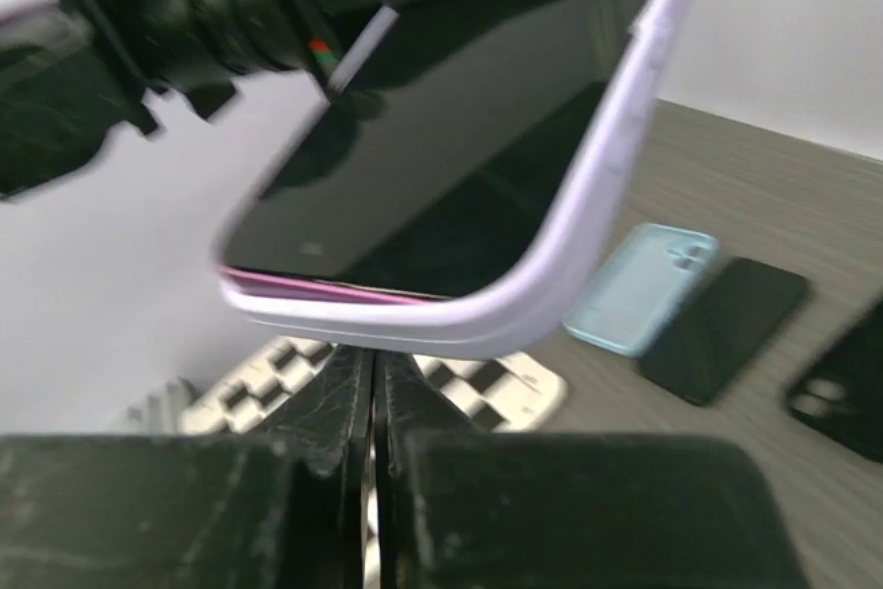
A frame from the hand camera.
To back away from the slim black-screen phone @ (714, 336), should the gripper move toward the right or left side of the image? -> left
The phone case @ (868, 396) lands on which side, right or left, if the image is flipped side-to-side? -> left
